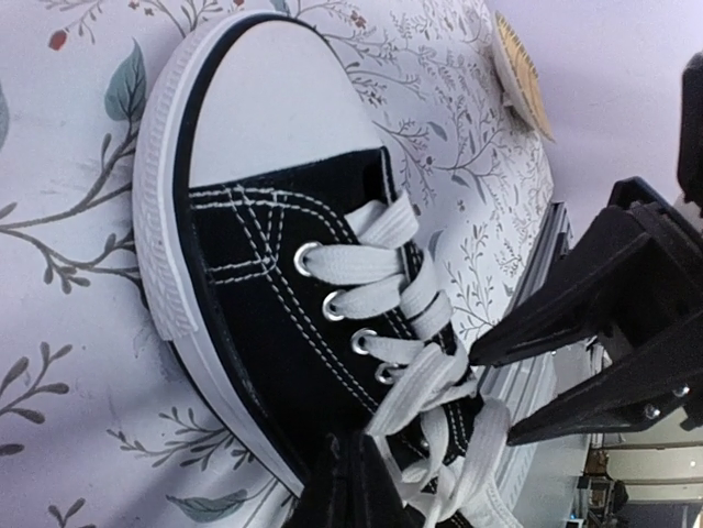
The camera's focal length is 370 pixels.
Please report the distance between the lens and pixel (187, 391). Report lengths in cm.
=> 10.1 cm
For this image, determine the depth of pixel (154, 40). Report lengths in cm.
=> 10.4 cm
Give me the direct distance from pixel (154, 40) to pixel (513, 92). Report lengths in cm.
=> 38.0 cm
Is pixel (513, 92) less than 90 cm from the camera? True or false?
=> true
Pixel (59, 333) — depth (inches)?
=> 3.0 in
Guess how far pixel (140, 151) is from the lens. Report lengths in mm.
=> 82 mm
